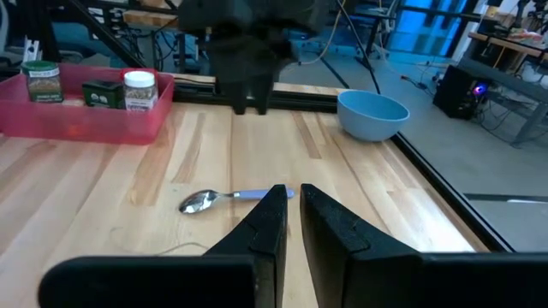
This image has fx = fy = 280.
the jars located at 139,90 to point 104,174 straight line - 142 millimetres
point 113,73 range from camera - 555 millimetres
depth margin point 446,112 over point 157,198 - 2768 millimetres
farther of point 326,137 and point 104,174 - Point 326,137
